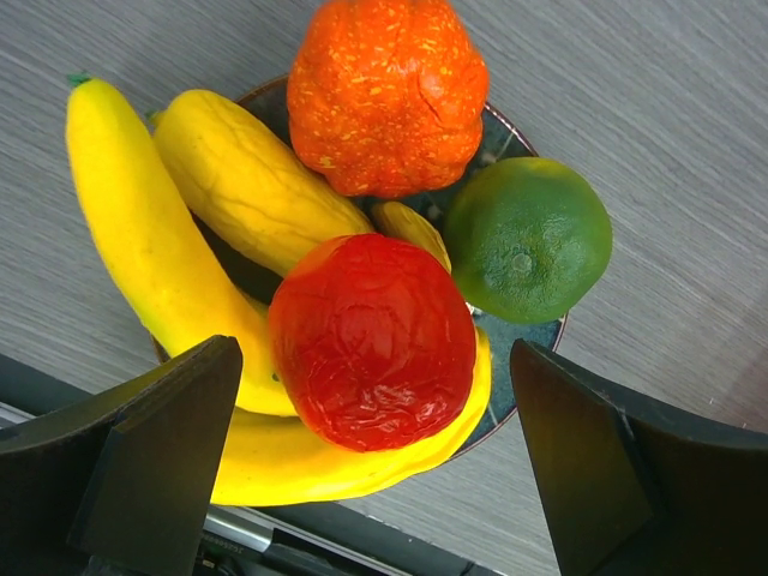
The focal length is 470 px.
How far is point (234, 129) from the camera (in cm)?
17.7
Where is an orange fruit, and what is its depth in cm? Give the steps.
Pixel: (387, 90)
Edge pixels: (287, 99), (486, 99)
Apparent span = 486 - 287 = 199 px
Physical span ≈ 7.3 cm
Depth = focal length × physical span / apparent span = 470 × 7.3 / 199 = 17.2 cm
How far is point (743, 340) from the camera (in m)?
0.297
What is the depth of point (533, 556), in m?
0.316
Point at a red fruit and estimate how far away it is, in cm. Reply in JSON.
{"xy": [372, 342], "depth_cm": 14.1}
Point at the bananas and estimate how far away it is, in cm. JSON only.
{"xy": [132, 240], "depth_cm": 15.0}
